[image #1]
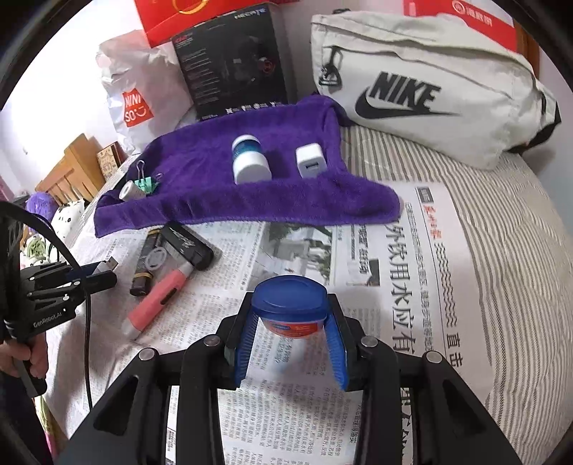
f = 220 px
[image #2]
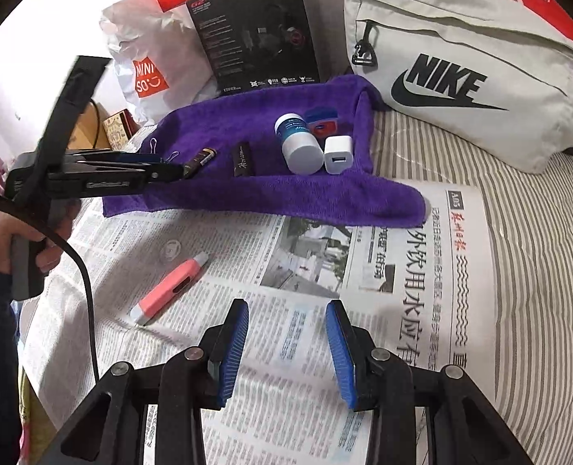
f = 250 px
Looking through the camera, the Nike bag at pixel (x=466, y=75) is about 17.2 cm away.
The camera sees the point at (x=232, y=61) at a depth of 38.4 cm.
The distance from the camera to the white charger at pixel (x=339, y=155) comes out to 21.4 cm.
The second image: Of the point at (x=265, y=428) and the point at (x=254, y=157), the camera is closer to the point at (x=265, y=428).
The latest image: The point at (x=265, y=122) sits 32.6 cm from the camera.
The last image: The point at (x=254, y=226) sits 22.1 cm from the camera.
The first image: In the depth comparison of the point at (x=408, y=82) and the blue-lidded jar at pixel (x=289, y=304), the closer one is the blue-lidded jar at pixel (x=289, y=304).
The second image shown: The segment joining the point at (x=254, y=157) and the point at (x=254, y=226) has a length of 9.9 cm.
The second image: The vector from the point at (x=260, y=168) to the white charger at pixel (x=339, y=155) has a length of 8.8 cm.
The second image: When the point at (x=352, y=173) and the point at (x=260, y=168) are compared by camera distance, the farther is the point at (x=260, y=168).
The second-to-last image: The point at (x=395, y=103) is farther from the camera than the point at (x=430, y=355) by 15.1 cm.
